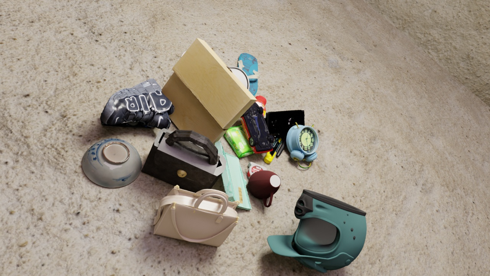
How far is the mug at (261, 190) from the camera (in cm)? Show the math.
Edges: (269, 170), (256, 198)
True size ≈ 9.0 cm
Size in the image = √((269 - 256)² + (198 - 170)²) = 31 px
Focal length ≈ 350 px
Distance from the camera = focal length × true size / size in the image = 350 × 9.0 / 31 = 101.6 cm
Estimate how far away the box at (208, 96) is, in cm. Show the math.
Edges: (173, 66), (232, 125)
True size ≈ 24.9 cm
Size in the image = √((232 - 173)² + (125 - 66)²) = 83 px
Distance from the camera = focal length × true size / size in the image = 350 × 24.9 / 83 = 105.0 cm
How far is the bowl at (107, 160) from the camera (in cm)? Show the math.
Edges: (81, 163), (141, 163)
True size ≈ 15.8 cm
Size in the image = 141 - 81 = 60 px
Distance from the camera = focal length × true size / size in the image = 350 × 15.8 / 60 = 92.2 cm
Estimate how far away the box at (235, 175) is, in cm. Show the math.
Edges: (217, 141), (249, 210)
True size ≈ 22.2 cm
Size in the image = √((249 - 217)² + (210 - 141)²) = 76 px
Distance from the camera = focal length × true size / size in the image = 350 × 22.2 / 76 = 102.2 cm
